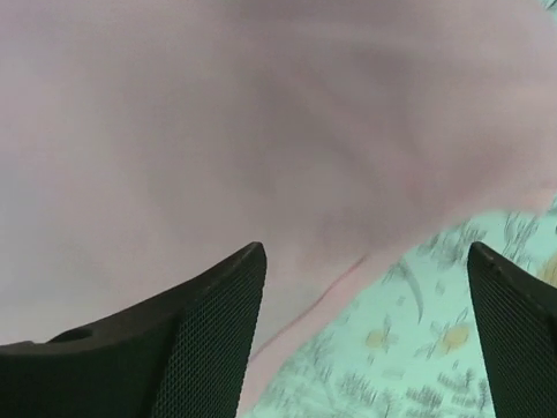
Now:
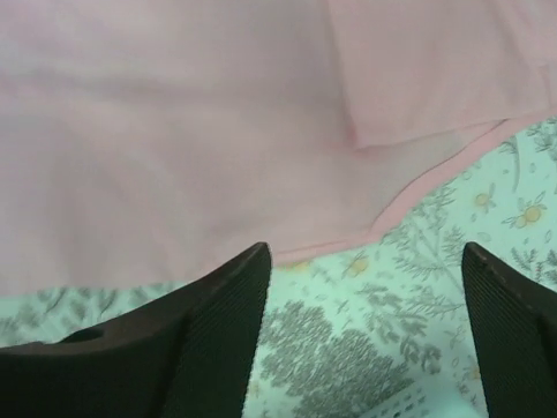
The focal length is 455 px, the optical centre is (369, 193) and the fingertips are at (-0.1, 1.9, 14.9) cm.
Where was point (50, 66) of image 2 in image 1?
out of view
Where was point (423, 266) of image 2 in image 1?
[321, 415]
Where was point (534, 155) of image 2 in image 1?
[438, 273]
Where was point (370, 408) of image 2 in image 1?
out of view
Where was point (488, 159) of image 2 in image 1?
[368, 295]
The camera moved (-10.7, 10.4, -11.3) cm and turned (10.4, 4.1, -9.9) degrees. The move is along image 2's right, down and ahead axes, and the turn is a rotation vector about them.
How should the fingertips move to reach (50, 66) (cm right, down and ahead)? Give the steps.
Same point in image 1: out of view, so can't triangulate
Estimated depth ≈ 25.1 cm
Right of the camera ≈ -17.9 cm
Down from the camera ≈ -7.1 cm
From the fingertips = (right, down, depth) - fingertips = (-17.9, -7.1, 25.1) - (-0.1, 1.9, 14.9) = (-17.8, -9.0, 10.2) cm
Between the fingers? no
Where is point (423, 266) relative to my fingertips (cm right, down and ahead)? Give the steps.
Same point in image 1: (321, 415)
Lens distortion: small
Corrected for the turn = (321, 415) rotated by (-10.4, -4.1, 9.9) degrees = (230, 516)
Shift in y = 516 - 266 = 250 px
Pixels from centre = 516 - 193 = 323 px
Depth = (focal length × move down - pixels from centre × move ahead) / shift = (455 × 10.4 - 323 × (-11.3)) / 250 = (4732 - (-3649.9)) / 250 = 8381.9 / 250 = 33.5 cm
Right of the camera = (x - centre x) × depth / focal length = (423 - 369) × 33.5 / 455 = 4.0 cm
Down from the camera = (y - centre y) × depth / focal length = (266 - 193) × 33.5 / 455 = 5.4 cm
From the fingertips = (right, down, depth) - fingertips = (4.0, 5.4, 33.5) - (-0.1, 1.9, 14.9) = (4.1, 3.5, 18.6) cm
Between the fingers? no
